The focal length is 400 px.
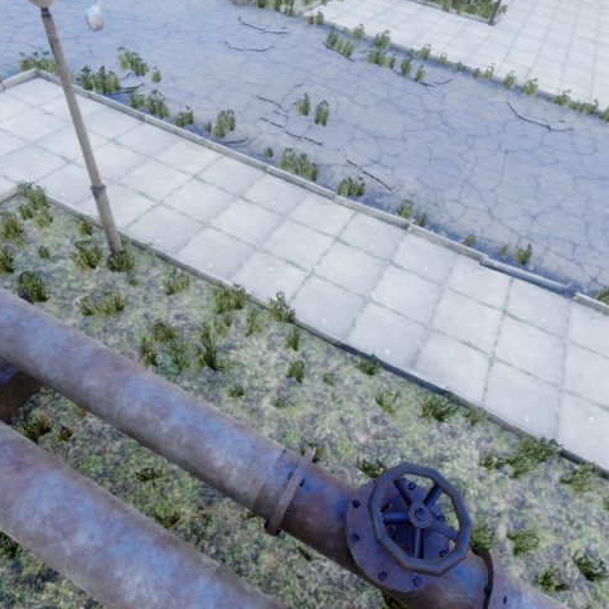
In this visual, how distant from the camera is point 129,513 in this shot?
2.91 m

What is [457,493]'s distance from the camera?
8.47 ft

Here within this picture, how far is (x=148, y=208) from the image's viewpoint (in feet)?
22.9

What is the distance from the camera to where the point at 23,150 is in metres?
7.56

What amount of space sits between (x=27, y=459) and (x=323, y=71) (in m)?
12.1

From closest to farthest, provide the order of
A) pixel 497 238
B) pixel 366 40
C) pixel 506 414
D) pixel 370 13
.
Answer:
1. pixel 506 414
2. pixel 497 238
3. pixel 366 40
4. pixel 370 13

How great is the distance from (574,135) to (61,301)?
13007 millimetres

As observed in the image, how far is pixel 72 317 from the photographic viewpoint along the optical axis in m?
5.35

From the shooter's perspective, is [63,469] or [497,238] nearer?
[63,469]

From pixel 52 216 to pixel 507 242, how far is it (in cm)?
803

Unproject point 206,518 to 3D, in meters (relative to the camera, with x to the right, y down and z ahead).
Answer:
(-1.01, 2.20, 3.99)

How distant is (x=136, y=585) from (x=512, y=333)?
5890 mm

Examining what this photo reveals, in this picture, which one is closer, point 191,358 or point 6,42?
point 191,358

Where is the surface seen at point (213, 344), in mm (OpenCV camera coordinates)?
(-1157, 523, 5068)

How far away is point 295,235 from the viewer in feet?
23.2

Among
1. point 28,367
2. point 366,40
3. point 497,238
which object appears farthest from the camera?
point 366,40

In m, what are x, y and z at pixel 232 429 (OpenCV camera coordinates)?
(-0.62, 1.07, 3.36)

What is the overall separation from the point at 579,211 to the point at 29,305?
10.1 meters

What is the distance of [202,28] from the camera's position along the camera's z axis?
12731 mm

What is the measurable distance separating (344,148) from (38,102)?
260 inches

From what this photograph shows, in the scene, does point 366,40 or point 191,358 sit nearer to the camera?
point 191,358

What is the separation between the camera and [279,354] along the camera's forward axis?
17.8 feet

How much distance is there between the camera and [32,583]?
345cm
